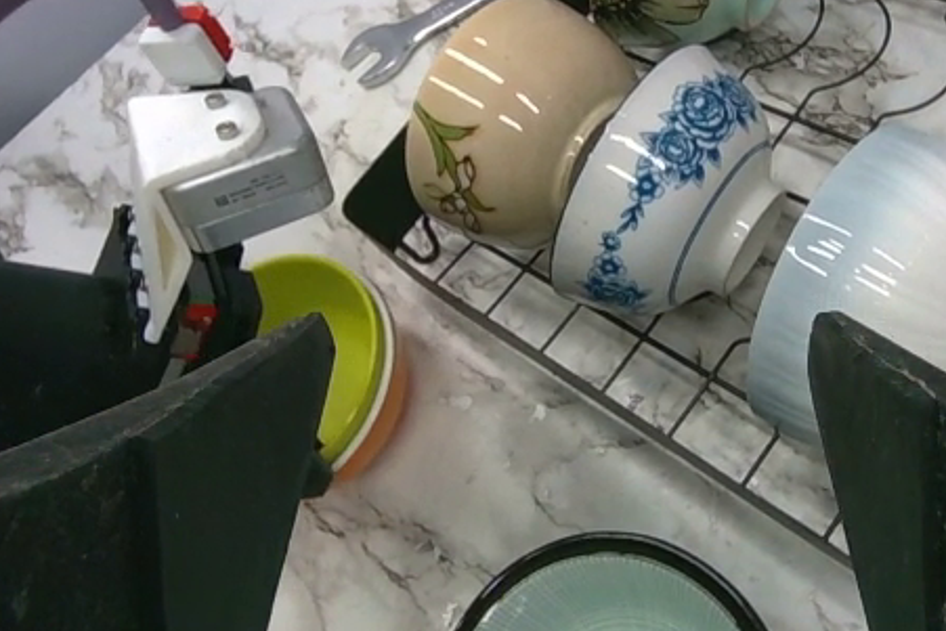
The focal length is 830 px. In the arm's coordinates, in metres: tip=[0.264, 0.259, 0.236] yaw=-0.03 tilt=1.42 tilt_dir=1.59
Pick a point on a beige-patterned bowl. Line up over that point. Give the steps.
Beige-patterned bowl: at (521, 84)
Where the gripper would land: (744, 545)
Error right in the picture: about -0.055 m
Error up in the picture: about 0.155 m
Picture right, in the arm's axes = (cos(yaw), sin(yaw)) = (cos(-0.03), sin(-0.03)) = (1.000, -0.030)
Picture up, in the arm's axes = (-sin(yaw), cos(yaw)) = (0.030, 1.000)
Move = error right * picture right + error up * picture up = -0.055 * (1.000, -0.030) + 0.155 * (0.030, 1.000) = (-0.050, 0.157) m
New position = tip + move = (0.264, 0.259) + (-0.050, 0.157) = (0.214, 0.416) m
Distance to move = sqrt((-0.050)^2 + 0.157^2) = 0.165 m
Lined up before moving (within 0.02 m)? 0.165 >= 0.02, so no
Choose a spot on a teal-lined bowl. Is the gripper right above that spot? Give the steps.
Teal-lined bowl: at (605, 627)
Where the gripper would land: (744, 545)
Error right in the picture: about -0.043 m
Error up in the picture: about -0.033 m
Picture right, in the arm's axes = (cos(yaw), sin(yaw)) = (cos(-0.03), sin(-0.03)) = (1.000, -0.030)
Picture up, in the arm's axes = (-sin(yaw), cos(yaw)) = (0.030, 1.000)
Move = error right * picture right + error up * picture up = -0.043 * (1.000, -0.030) + (-0.033) * (0.030, 1.000) = (-0.044, -0.032) m
New position = tip + move = (0.264, 0.259) + (-0.044, -0.032) = (0.220, 0.227) m
Distance to move = sqrt((-0.044)^2 + (-0.032)^2) = 0.054 m
Lined up (within 0.02 m)? 0.054 >= 0.02, so no
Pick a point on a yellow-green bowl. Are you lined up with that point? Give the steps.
Yellow-green bowl: at (298, 284)
Where the gripper would land: (744, 545)
Error right in the picture: about -0.189 m
Error up in the picture: about 0.117 m
Picture right, in the arm's axes = (cos(yaw), sin(yaw)) = (cos(-0.03), sin(-0.03)) = (1.000, -0.030)
Picture up, in the arm's axes = (-sin(yaw), cos(yaw)) = (0.030, 1.000)
Move = error right * picture right + error up * picture up = -0.189 * (1.000, -0.030) + 0.117 * (0.030, 1.000) = (-0.185, 0.123) m
New position = tip + move = (0.264, 0.259) + (-0.185, 0.123) = (0.079, 0.382) m
Distance to move = sqrt((-0.185)^2 + 0.123^2) = 0.222 m
Lined up (within 0.02 m)? 0.222 >= 0.02, so no
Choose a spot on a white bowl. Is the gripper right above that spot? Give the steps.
White bowl: at (909, 246)
Where the gripper would land: (744, 545)
Error right in the picture: about 0.073 m
Error up in the picture: about 0.059 m
Picture right, in the arm's axes = (cos(yaw), sin(yaw)) = (cos(-0.03), sin(-0.03)) = (1.000, -0.030)
Picture up, in the arm's axes = (-sin(yaw), cos(yaw)) = (0.030, 1.000)
Move = error right * picture right + error up * picture up = 0.073 * (1.000, -0.030) + 0.059 * (0.030, 1.000) = (0.075, 0.057) m
New position = tip + move = (0.264, 0.259) + (0.075, 0.057) = (0.339, 0.316) m
Distance to move = sqrt(0.075^2 + 0.057^2) = 0.094 m
Lined up (within 0.02 m)? 0.094 >= 0.02, so no
